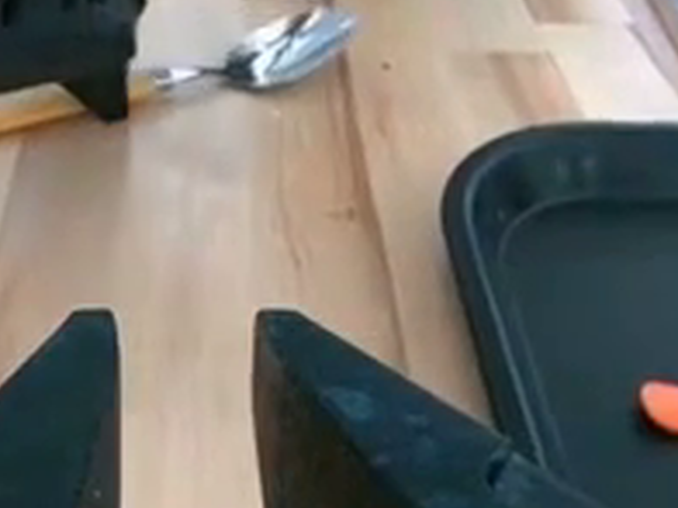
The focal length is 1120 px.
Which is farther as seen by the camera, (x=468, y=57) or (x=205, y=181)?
(x=468, y=57)

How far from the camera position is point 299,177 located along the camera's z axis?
1.427 feet

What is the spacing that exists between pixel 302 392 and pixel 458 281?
0.278 metres

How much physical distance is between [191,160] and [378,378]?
0.355 meters

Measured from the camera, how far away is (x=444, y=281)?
395 millimetres

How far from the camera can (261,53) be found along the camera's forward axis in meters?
0.495

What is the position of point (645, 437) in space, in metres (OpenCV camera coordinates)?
(0.083, 0.051, 0.347)

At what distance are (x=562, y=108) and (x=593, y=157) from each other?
6.1cm

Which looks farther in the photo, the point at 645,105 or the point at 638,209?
the point at 645,105

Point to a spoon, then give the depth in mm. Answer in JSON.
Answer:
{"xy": [299, 50], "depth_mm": 503}

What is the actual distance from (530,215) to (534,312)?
2.10 inches

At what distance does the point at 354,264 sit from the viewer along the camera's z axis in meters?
0.398

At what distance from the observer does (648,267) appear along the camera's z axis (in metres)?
0.410

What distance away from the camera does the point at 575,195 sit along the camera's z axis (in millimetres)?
436

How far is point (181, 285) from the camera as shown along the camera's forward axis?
38.1 cm

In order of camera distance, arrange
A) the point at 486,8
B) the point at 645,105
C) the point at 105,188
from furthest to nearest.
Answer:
the point at 486,8, the point at 645,105, the point at 105,188

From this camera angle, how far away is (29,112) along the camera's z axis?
0.448m

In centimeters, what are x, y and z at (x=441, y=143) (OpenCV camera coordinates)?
(3.8, -4.5, 46.3)
